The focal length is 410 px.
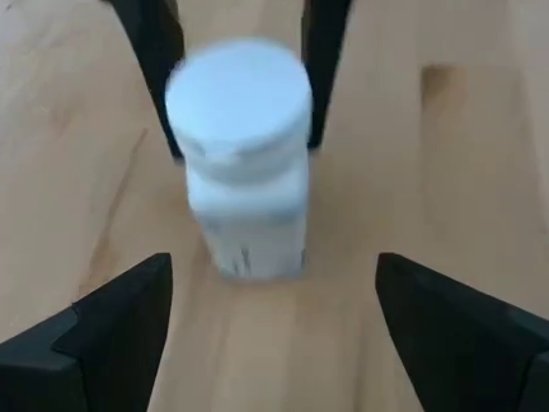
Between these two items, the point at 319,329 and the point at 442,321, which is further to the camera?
the point at 319,329

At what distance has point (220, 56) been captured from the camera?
0.106 metres

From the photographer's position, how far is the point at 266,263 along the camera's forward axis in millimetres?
150

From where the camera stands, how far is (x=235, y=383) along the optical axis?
0.485 feet

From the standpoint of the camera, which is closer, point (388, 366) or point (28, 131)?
point (388, 366)

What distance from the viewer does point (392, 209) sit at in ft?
0.588

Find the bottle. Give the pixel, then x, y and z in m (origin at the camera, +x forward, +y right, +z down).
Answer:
(242, 160), at (0.096, -0.008, -0.011)

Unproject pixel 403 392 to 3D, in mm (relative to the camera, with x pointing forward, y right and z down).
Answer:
(143, 43, 63)

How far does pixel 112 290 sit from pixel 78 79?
206 millimetres

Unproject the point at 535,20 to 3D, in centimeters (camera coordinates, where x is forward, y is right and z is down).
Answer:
(23.0, 13.7, -9.8)

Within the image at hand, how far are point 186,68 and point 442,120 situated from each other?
140mm

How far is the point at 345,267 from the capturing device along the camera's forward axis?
0.549 feet

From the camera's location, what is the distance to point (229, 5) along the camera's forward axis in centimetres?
26.3

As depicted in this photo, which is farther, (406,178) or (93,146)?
(93,146)

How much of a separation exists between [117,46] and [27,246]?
14.0 centimetres

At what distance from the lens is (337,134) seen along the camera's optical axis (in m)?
0.202

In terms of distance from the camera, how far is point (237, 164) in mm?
97

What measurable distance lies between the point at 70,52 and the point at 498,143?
250 millimetres
